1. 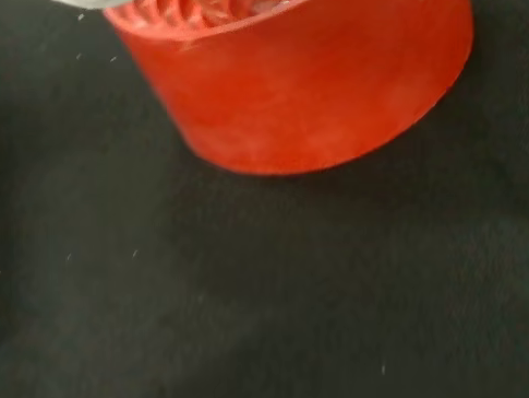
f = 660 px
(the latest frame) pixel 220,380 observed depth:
15.4 cm
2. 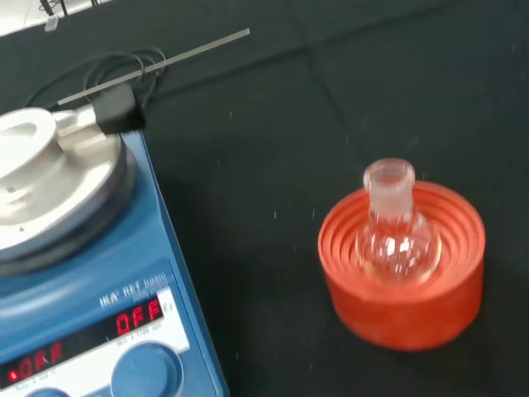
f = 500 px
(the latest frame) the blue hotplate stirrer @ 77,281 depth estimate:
32.2 cm
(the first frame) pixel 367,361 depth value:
14.5 cm
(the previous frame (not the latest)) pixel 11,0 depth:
30.5 cm
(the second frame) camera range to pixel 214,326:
34.3 cm
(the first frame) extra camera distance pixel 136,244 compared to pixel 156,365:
2.7 cm
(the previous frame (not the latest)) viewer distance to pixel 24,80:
26.2 cm
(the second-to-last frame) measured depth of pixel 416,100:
17.4 cm
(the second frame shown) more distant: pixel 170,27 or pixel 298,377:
pixel 170,27
